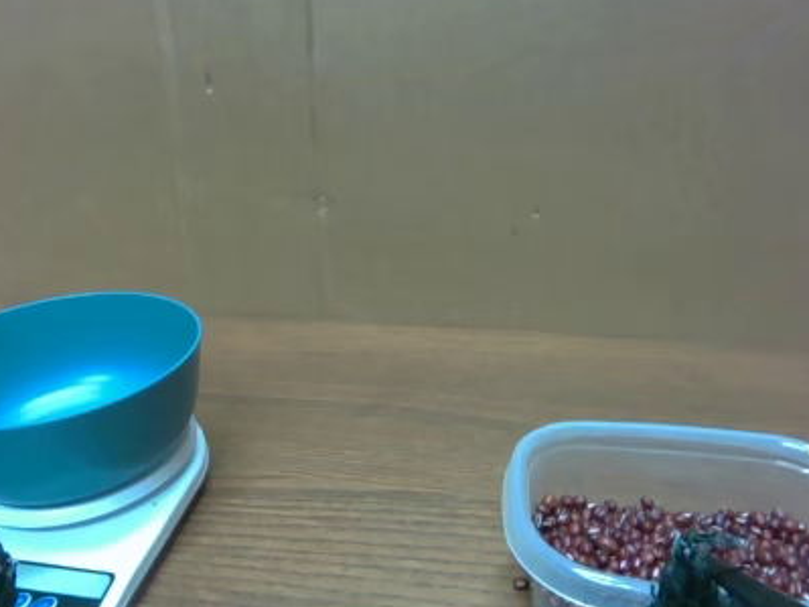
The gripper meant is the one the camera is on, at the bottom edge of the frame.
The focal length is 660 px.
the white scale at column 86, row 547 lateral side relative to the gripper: Left.
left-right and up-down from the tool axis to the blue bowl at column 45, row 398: Left: 19.8 centimetres, down: 14.8 centimetres.
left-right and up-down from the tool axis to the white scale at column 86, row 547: Left: 13.2 centimetres, down: 16.9 centimetres.
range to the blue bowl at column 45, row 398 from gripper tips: 39.6 centimetres.
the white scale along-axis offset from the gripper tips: 19.2 centimetres.
